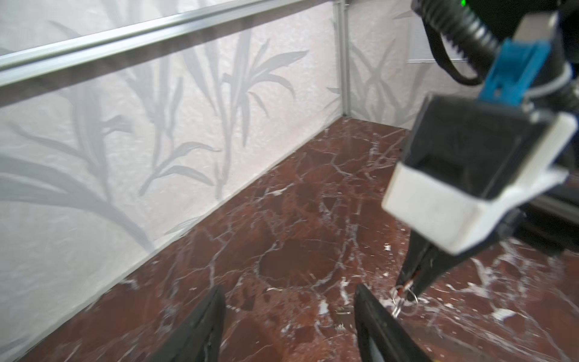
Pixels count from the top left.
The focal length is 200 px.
<question>Judging by depth only, is the point at x=276, y=279 nearer to the viewer than the point at x=420, y=215? Answer yes or no.</question>
<answer>no</answer>
<question>Please report the distance between the lens and the point at x=384, y=314. Answer in millimeters. Tell me briefly.</question>
<answer>About 73 mm from the camera.</answer>
<question>Can you estimate how far the point at x=420, y=215 is from the point at x=196, y=152? Answer in millimeters. Tell me briefly.</question>
<answer>Somewhere around 538 mm.</answer>
